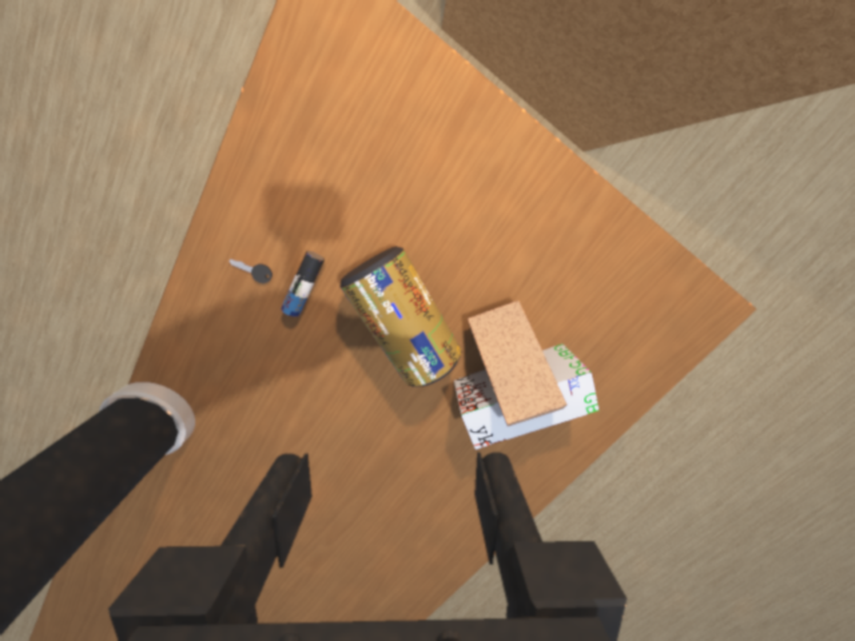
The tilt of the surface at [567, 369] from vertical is 0 degrees.
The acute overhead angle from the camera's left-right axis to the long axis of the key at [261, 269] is 9 degrees.
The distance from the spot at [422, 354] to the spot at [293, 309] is 13.8cm.
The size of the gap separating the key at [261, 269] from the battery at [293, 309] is 2.2cm.
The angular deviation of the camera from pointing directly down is 22 degrees.
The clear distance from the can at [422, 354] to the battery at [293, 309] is 2.7cm.
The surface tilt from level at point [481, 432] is 0 degrees.
